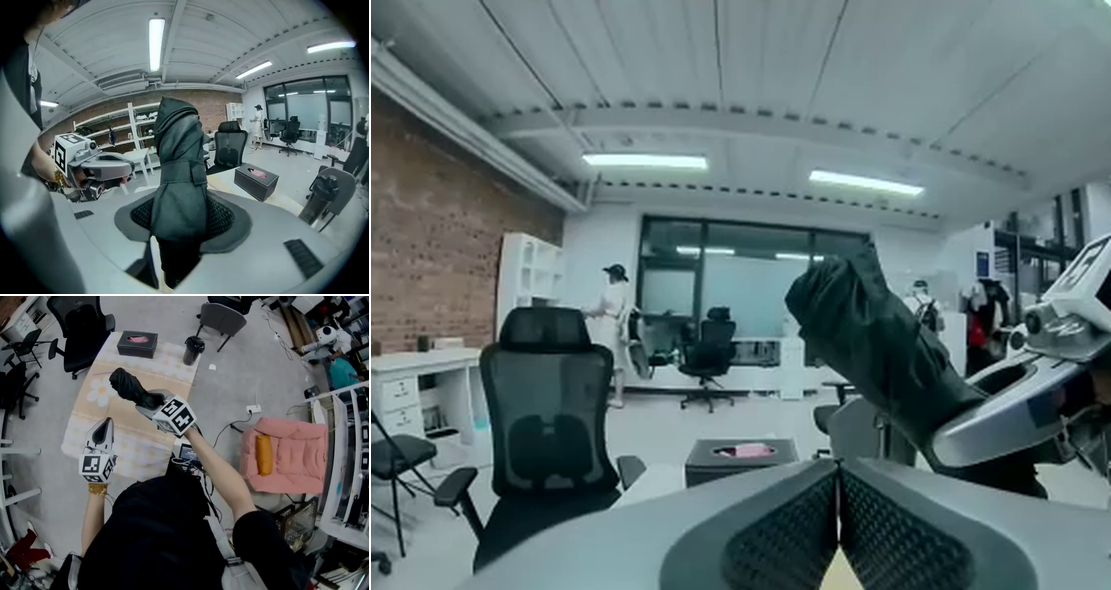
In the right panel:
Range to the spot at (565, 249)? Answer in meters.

The depth of the spot at (565, 249) is 4.609 meters.

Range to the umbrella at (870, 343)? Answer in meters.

The depth of the umbrella at (870, 343) is 0.159 meters.

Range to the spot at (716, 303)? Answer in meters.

The depth of the spot at (716, 303) is 4.679 meters.

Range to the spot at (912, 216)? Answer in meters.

The depth of the spot at (912, 216) is 4.526 meters.

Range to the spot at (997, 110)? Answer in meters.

The depth of the spot at (997, 110) is 1.792 meters.

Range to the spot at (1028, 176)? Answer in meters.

The depth of the spot at (1028, 176) is 2.537 meters.

